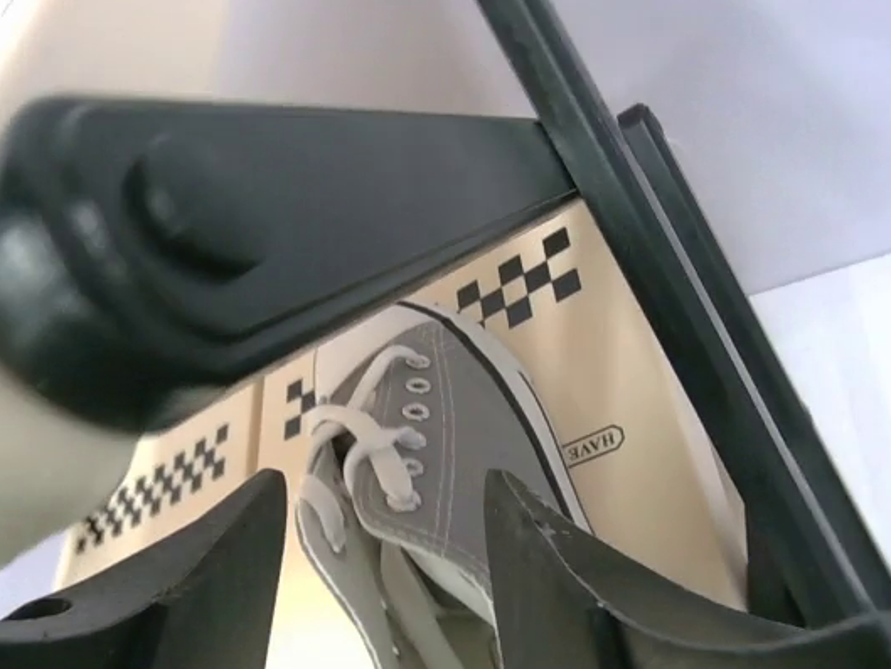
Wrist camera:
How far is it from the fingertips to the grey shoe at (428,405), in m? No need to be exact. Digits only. 0.08
